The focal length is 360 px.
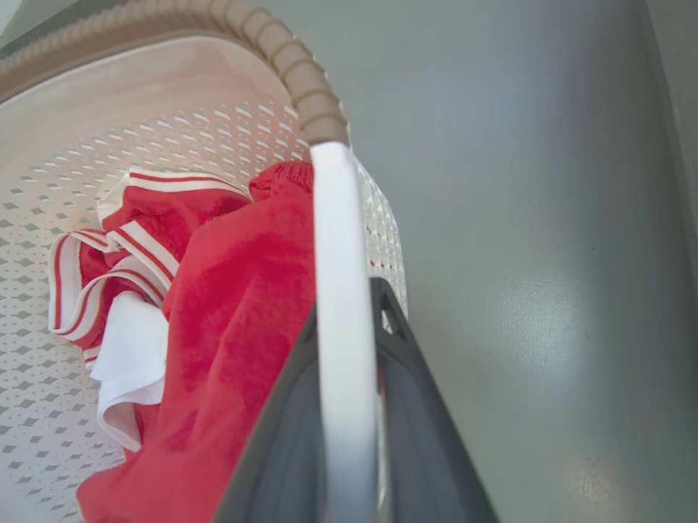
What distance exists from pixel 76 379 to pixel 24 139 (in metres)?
0.163

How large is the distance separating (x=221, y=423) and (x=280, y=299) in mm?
47

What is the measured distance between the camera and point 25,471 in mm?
195

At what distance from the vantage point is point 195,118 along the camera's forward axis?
0.167 meters

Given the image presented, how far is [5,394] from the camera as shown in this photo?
0.687ft

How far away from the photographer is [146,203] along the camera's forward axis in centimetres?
20.3

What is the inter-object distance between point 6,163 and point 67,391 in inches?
6.00

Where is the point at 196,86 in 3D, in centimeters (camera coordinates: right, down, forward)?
(-6.4, -7.4, 14.6)

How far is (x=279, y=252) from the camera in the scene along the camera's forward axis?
14.5 centimetres

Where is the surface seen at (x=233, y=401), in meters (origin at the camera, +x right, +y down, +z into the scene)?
(-0.040, 0.048, 0.122)

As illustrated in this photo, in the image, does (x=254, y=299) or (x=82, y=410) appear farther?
(x=82, y=410)

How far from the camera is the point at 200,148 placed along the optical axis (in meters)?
0.189

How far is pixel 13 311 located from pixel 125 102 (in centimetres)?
16.7

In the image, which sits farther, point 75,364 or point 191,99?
point 75,364

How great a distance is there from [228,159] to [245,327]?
0.354ft

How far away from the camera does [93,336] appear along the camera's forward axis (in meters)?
0.240

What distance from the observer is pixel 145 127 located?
0.177 meters

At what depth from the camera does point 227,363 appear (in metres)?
0.125

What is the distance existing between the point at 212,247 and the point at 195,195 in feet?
0.235

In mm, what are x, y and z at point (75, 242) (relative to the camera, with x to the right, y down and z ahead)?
(-186, -13, 235)
